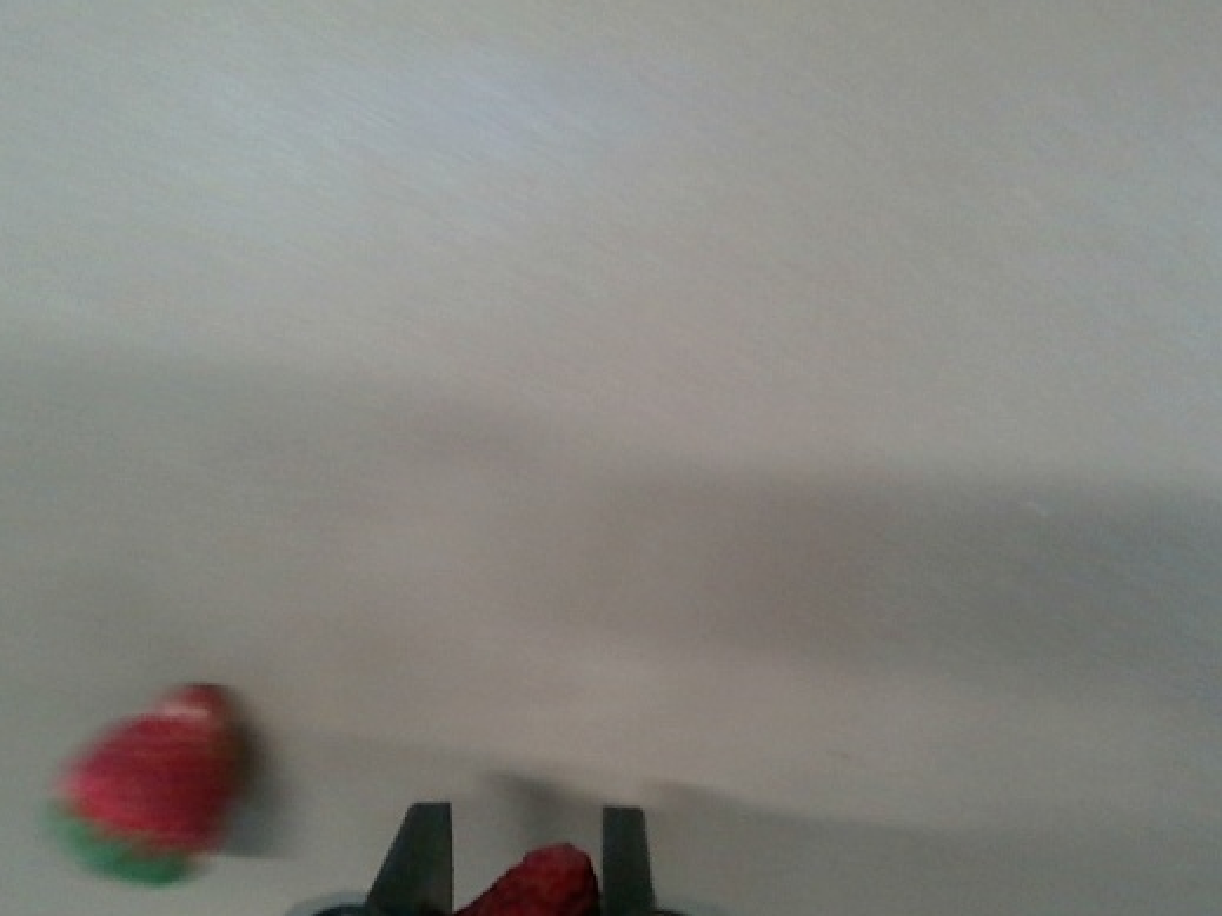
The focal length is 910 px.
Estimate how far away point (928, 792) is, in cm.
16.9
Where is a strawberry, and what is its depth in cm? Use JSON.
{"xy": [147, 797], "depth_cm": 16.6}
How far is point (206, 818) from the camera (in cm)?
17.3
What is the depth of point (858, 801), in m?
0.171
